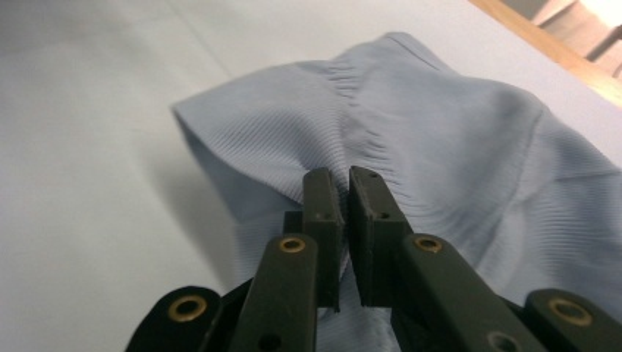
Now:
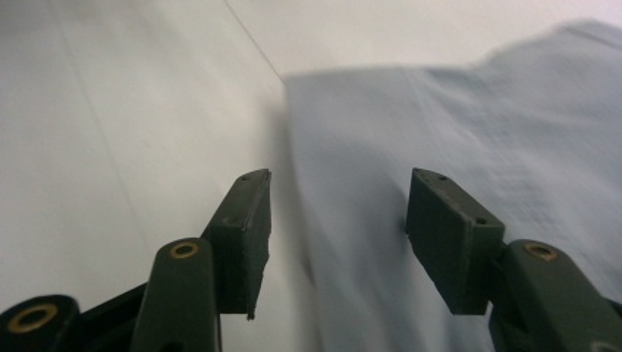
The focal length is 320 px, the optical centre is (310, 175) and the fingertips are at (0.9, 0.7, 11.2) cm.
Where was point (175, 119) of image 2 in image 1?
[156, 113]
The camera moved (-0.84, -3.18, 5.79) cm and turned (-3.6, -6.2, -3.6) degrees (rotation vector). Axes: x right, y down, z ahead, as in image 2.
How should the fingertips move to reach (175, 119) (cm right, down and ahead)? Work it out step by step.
Same point in image 1: (156, 113)
Lens distortion: small
Corrected for the turn = (156, 113) rotated by (3.6, 6.2, 3.6) degrees = (199, 87)
Disparity in y = 87 - 119 = -32 px
Pixels from centre = 87 - 175 = -88 px
Depth = (focal length · move down - pixels from centre · move ahead) / disparity = (320 · (-3.18) - (-88) · 5.79) / (-32) = (-1017.6 - (-509.52)) / (-32) = -508.08 / (-32) = 15.9 cm
Right of the camera = (x - centre x) · depth / focal length = (175 - 310) · 15.9 / 320 = -6.7 cm
Down from the camera = (y - centre y) · depth / focal length = (119 - 175) · 15.9 / 320 = -2.8 cm
Offset = (right, down, depth) - fingertips = (-6.7, -2.8, 15.9) - (0.9, 0.7, 11.2) = (-7.6, -3.5, 4.7) cm
Between the fingers? no
